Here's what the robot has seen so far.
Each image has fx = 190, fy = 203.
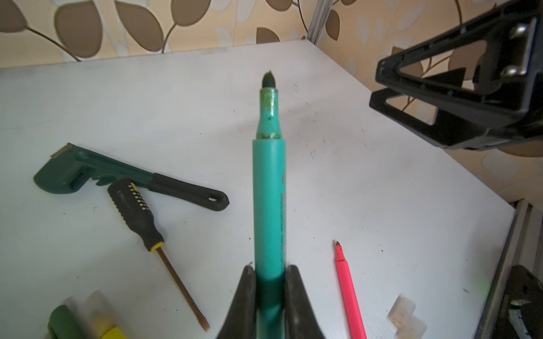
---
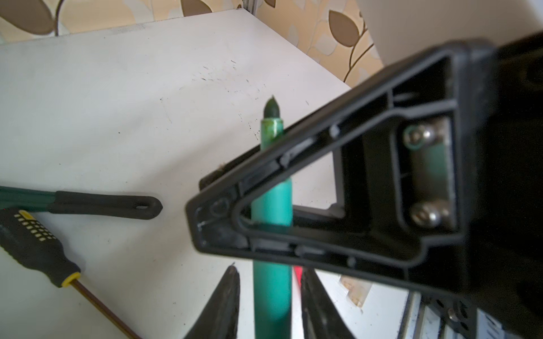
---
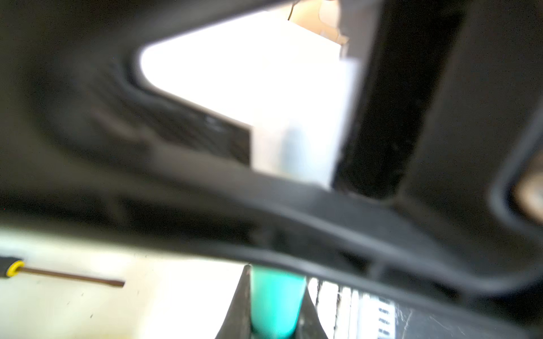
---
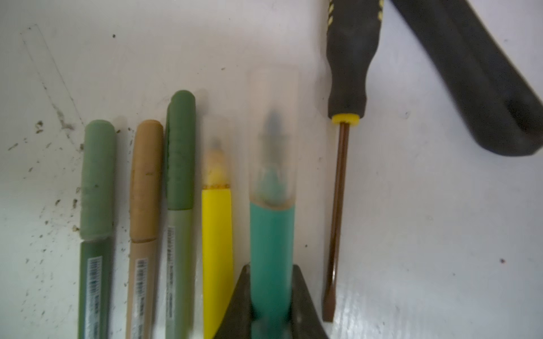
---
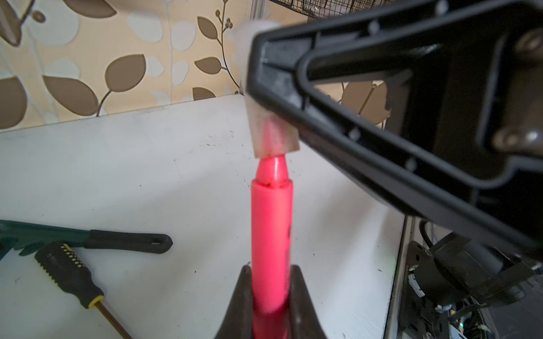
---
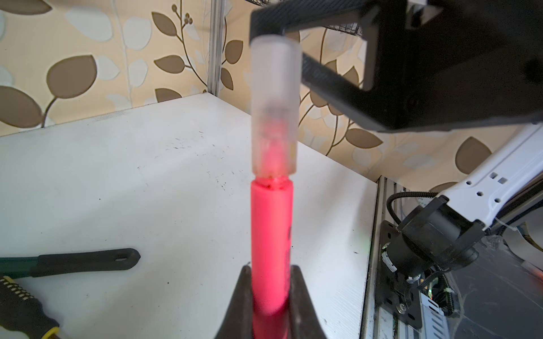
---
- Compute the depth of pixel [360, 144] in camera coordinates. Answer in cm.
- 62.2 cm.
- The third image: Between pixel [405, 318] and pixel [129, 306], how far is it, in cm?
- 34.5 cm.
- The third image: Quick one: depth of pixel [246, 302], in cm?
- 6.8 cm.
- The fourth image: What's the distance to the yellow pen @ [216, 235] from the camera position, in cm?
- 9.2 cm.
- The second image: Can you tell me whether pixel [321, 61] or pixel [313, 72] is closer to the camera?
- Pixel [313, 72].
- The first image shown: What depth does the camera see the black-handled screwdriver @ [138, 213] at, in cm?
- 21.4 cm.
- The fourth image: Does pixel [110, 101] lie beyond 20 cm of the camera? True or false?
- False.
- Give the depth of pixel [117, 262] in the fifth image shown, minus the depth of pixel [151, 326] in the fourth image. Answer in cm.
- 15.3 cm.
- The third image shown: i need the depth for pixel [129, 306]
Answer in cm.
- 20.5 cm.
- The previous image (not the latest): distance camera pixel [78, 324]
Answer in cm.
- 20.4 cm.
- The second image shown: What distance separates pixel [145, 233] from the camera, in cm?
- 22.0 cm.
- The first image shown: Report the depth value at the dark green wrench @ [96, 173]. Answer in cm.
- 23.5 cm.
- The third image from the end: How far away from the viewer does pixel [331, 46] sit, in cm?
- 9.2 cm.
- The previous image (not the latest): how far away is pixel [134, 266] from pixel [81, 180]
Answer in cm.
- 19.1 cm.
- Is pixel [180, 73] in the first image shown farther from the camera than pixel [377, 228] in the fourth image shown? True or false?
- True.
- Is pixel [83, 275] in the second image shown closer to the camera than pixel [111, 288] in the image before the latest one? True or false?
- True.
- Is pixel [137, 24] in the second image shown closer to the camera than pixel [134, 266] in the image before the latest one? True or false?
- False.
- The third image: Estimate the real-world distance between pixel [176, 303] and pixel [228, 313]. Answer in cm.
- 20.0 cm.
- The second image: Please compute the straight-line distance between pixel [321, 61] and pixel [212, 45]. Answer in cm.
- 33.8 cm.
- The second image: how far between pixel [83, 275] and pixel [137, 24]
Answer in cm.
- 50.8 cm.
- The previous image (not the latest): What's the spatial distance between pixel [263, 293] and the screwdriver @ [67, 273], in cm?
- 27.9 cm.
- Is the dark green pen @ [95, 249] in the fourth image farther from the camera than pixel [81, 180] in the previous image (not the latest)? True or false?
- False.
